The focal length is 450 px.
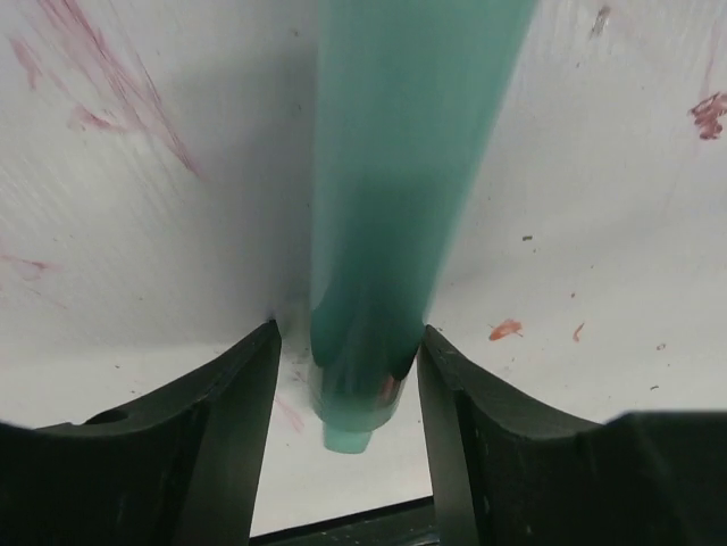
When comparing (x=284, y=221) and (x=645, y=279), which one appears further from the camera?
(x=645, y=279)

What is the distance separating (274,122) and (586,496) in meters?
0.093

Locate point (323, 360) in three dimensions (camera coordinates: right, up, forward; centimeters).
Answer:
(-1.5, -2.8, 15.2)

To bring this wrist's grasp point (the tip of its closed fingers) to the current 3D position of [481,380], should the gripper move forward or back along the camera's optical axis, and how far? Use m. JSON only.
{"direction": "back", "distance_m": 0.055}

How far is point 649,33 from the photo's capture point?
0.335 ft

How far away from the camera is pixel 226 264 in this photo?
129 mm

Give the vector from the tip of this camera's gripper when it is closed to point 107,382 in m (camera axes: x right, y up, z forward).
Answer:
(-0.086, -0.019, 0.008)

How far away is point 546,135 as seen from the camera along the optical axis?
117 mm

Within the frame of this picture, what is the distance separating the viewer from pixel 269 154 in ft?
0.353

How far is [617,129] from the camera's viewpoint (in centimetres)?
11.9

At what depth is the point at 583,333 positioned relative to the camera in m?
0.186

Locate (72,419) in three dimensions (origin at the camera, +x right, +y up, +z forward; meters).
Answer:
(-0.113, -0.054, 0.169)

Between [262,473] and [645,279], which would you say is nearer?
[645,279]

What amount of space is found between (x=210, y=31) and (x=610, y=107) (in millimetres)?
98

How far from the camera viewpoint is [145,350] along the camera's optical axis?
14.9 centimetres

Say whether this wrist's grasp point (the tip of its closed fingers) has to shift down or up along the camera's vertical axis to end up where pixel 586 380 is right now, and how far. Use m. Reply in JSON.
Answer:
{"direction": "down", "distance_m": 0.031}

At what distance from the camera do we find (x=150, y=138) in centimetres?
10.0

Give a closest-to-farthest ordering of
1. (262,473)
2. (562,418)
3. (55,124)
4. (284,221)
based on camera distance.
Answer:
(562,418) < (55,124) < (284,221) < (262,473)

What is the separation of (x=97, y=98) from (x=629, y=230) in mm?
156

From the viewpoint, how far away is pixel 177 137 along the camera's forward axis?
0.332 ft

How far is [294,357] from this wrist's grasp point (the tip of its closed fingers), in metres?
0.028

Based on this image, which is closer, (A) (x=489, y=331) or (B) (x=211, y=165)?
(B) (x=211, y=165)

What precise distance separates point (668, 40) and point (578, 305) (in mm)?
95

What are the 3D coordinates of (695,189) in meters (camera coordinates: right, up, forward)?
(0.104, 0.028, 0.139)

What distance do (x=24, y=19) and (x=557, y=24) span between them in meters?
0.107

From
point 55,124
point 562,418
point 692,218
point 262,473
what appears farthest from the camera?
point 262,473

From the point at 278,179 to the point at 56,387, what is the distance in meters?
0.116
